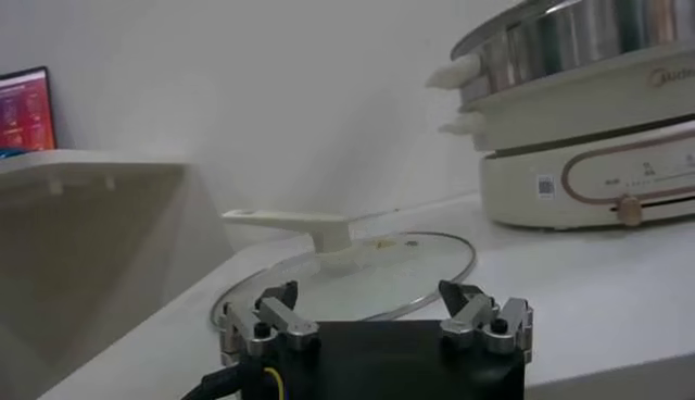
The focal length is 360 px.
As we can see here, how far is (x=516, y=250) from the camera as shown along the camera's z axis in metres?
0.343

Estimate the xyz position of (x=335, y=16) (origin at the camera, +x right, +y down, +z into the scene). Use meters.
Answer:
(-0.027, -0.392, 0.742)

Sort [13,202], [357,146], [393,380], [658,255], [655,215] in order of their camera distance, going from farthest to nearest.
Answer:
[357,146] → [13,202] → [655,215] → [658,255] → [393,380]

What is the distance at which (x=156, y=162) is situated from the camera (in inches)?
25.91

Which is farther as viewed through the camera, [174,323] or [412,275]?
[174,323]

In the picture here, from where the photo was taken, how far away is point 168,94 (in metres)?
0.774

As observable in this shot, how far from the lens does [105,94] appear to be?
2.553ft

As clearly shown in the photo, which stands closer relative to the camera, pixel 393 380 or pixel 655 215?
pixel 393 380

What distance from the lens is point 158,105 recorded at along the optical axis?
77.7cm

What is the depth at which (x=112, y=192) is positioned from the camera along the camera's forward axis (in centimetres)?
80.1

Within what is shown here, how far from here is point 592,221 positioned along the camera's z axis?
327 mm

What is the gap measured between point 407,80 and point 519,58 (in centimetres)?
42.1

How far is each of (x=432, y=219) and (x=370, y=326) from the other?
1.471ft

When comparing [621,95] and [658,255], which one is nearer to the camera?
[658,255]

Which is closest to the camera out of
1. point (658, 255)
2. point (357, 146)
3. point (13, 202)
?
point (658, 255)

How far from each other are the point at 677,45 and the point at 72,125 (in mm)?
1012

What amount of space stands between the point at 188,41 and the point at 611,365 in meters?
0.863

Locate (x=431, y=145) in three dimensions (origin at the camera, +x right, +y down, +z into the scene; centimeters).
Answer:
(18.1, -13.1, 77.4)

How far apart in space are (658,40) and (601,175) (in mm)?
114

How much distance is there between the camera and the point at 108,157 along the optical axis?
514mm

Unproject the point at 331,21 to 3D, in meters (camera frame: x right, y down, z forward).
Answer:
(-0.034, -0.384, 0.744)

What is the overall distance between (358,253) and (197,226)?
1.778 feet

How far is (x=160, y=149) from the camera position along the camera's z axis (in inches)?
31.08
